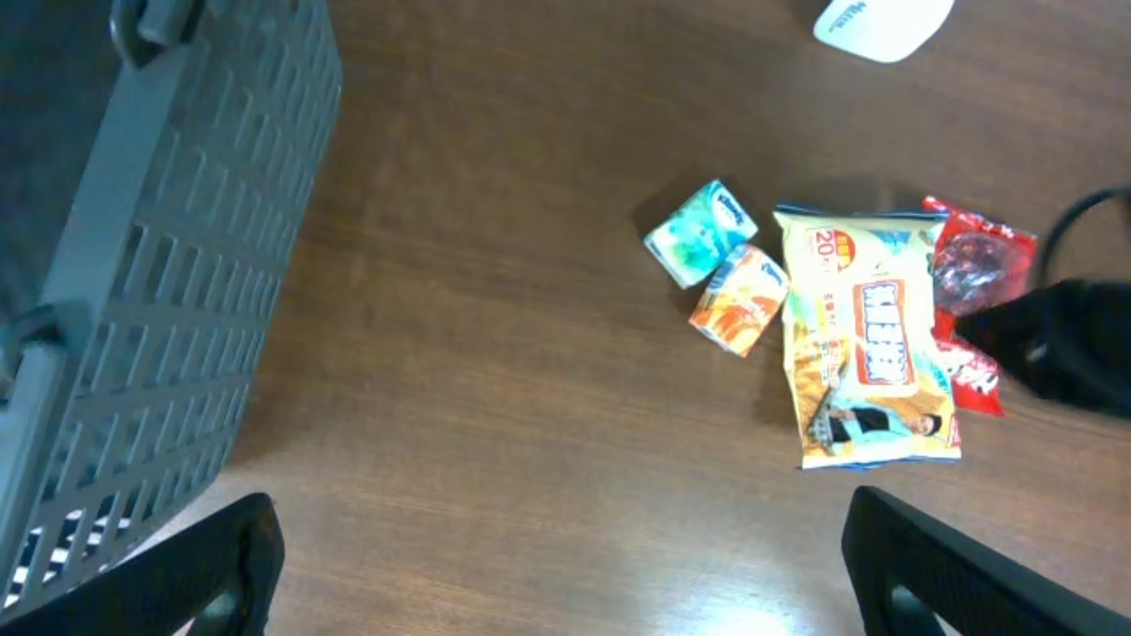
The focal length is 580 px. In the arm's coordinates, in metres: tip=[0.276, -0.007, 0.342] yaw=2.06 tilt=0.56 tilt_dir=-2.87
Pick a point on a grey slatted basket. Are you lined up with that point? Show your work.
Grey slatted basket: at (138, 350)
Spot straight below the gripper: (503, 401)
Offset right in the picture ≈ -0.148 m
Offset up in the picture ≈ 0.030 m
Picture right, in the arm's axes = (cos(yaw), sin(yaw)) = (cos(2.06), sin(2.06)) = (-0.470, 0.883)
Picture up, in the arm's axes = (-sin(yaw), cos(yaw)) = (-0.883, -0.470)
Move = offset right * picture right + offset up * picture up = -0.148 * (-0.470, 0.883) + 0.030 * (-0.883, -0.470) = (0.043, -0.145) m
New position = tip + move = (0.276, -0.007) + (0.043, -0.145) = (0.319, -0.152) m
Length of the move = sqrt(0.043^2 + (-0.145)^2) = 0.151 m
Lined up (within 0.02 m)? 0.151 >= 0.02, so no
